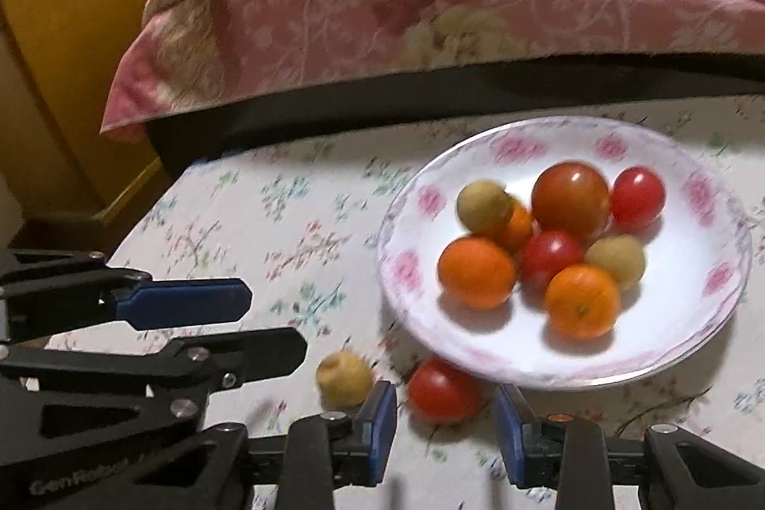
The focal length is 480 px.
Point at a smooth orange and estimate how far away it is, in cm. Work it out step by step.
Location: (583, 296)
Opposite edges: (565, 336), (598, 269)
Size in the image = √((598 - 565)² + (336 - 269)²) = 75 px
True size ≈ 3.1 cm
Depth = focal length × true size / size in the image = 480 × 3.1 / 75 = 19.8 cm
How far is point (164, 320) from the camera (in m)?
0.162
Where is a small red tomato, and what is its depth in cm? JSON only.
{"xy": [640, 197], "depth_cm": 22.6}
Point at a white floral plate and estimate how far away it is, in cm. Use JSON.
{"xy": [697, 246], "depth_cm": 21.6}
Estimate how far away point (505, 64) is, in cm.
30.6
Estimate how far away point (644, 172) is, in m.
0.229
